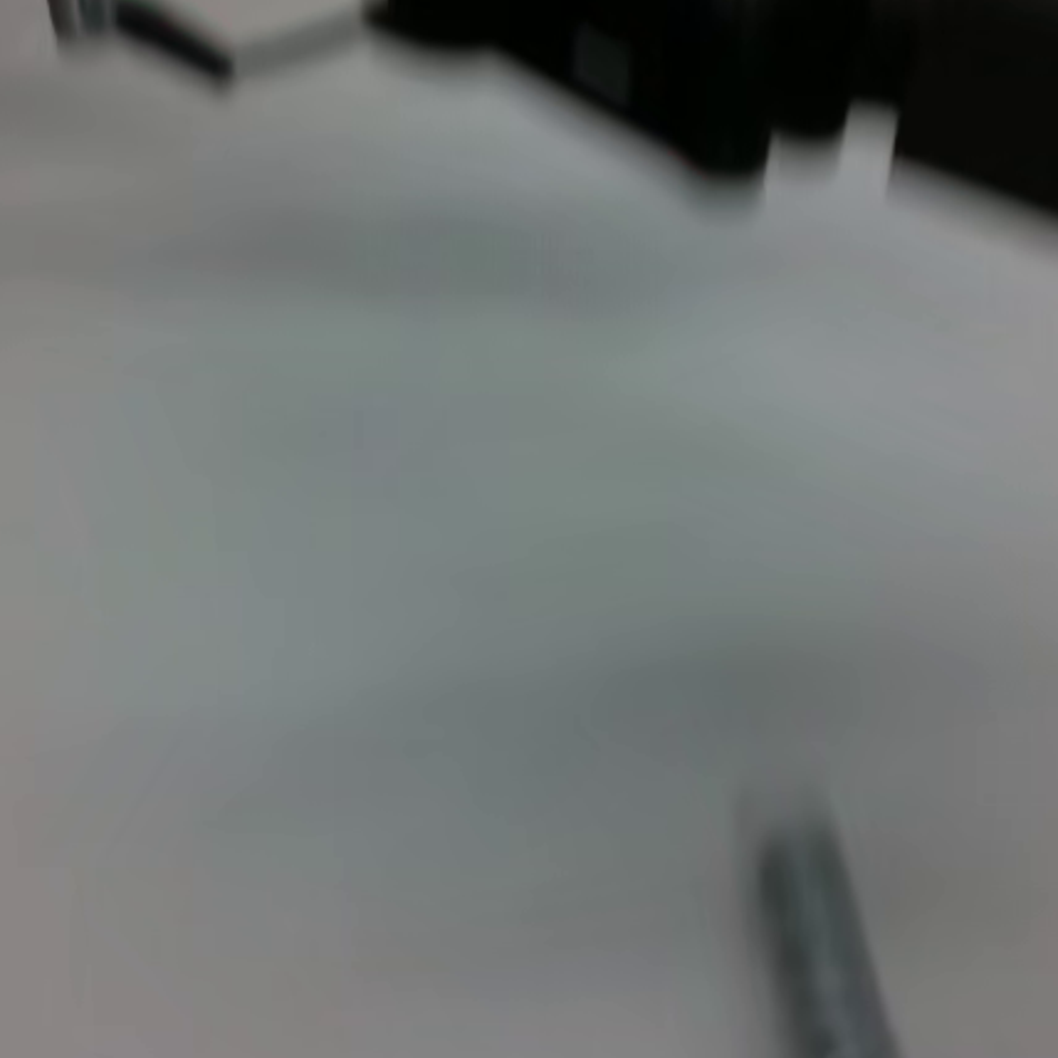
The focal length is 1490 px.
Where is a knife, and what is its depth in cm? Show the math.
Location: (831, 982)
Opposite edges: (776, 984), (871, 958)
Apparent size = √((871 - 776)² + (984 - 958)²) = 98 px
Real size ≈ 1.6 cm
Distance from the camera = focal length · real size / apparent size = 1490 · 1.6 / 98 = 24.3 cm
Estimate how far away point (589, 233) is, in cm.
38.9
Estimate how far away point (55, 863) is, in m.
0.26
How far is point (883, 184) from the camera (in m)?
0.40
